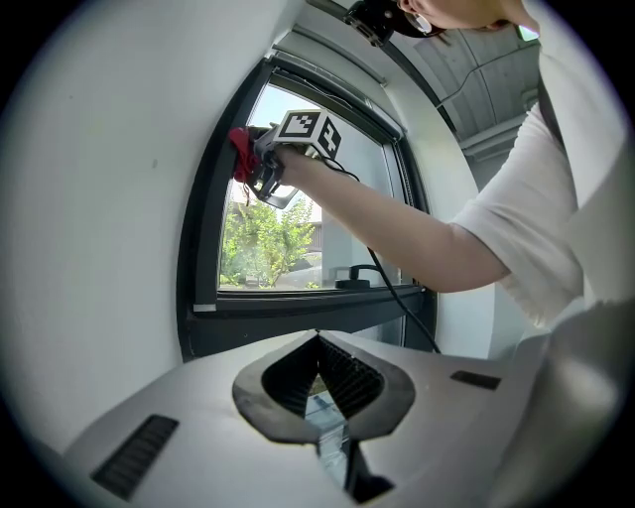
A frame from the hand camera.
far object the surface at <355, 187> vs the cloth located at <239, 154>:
cloth located at <239, 154>
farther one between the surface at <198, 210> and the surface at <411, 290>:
surface at <411, 290>
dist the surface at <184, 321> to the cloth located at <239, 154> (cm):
30.2
